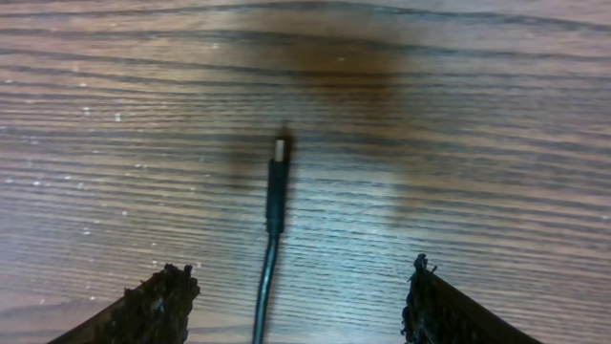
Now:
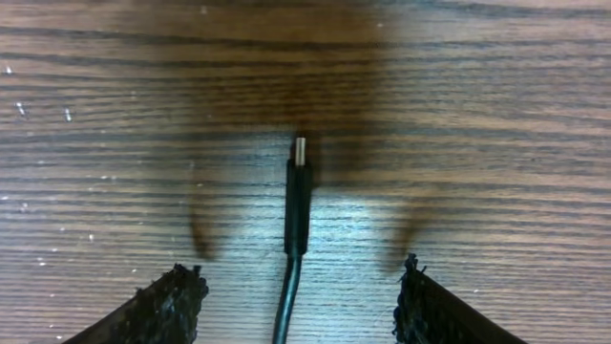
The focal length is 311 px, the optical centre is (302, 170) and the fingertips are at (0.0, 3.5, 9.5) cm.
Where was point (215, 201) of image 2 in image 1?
[219, 189]
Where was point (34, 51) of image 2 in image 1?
[101, 71]
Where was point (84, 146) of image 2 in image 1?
[126, 141]
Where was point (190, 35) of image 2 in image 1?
[205, 63]
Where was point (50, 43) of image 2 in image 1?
[112, 66]
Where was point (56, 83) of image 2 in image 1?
[113, 94]
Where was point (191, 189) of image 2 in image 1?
[201, 178]
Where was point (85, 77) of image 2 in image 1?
[132, 91]
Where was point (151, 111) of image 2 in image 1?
[175, 116]
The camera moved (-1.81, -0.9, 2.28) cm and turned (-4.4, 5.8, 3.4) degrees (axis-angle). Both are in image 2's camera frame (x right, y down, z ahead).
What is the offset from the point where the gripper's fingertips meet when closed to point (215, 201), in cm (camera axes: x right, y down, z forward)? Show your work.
Same point in image 1: (219, 189)
Lens distortion: small
Corrected for the turn = (219, 189) rotated by (4.4, -5.8, -3.4) degrees = (185, 171)
Shift in x = 185 - 215 = -30 px
Pixels from centre = 185 - 302 = -117 px
Depth = (focal length × move right - pixels from centre × move ahead) / shift = (311 × (-1.81) - (-117) × 2.28) / (-30) = (-562.91 - (-266.76)) / (-30) = -296.15 / (-30) = 9.9 cm
Right of the camera = (x - centre x) × depth / focal length = (215 - 302) × 9.9 / 311 = -2.8 cm
Down from the camera = (y - centre y) × depth / focal length = (201 - 170) × 9.9 / 311 = 1.0 cm
Offset = (right, down, depth) - fingertips = (-2.8, 1.0, 9.9) - (0.0, 3.5, 9.5) = (-2.8, -2.5, 0.4) cm
If I closed now, would that point be between the fingertips? no
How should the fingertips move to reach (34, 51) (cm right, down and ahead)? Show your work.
Same point in image 1: (101, 71)
Lens distortion: small
Corrected for the turn = (101, 71) rotated by (4.4, -5.8, -3.4) degrees = (39, 50)
Shift in x = 39 - 34 = 5 px, too small to triangulate
Depth ≈ 7.8 cm
Right of the camera = (x - centre x) × depth / focal length = (34 - 302) × 7.8 / 311 = -6.7 cm
Down from the camera = (y - centre y) × depth / focal length = (51 - 170) × 7.8 / 311 = -3.0 cm
Offset = (right, down, depth) - fingertips = (-6.7, -3.0, 7.8) - (0.0, 3.5, 9.5) = (-6.7, -6.5, -1.7) cm
If I closed now, would that point be between the fingertips? no
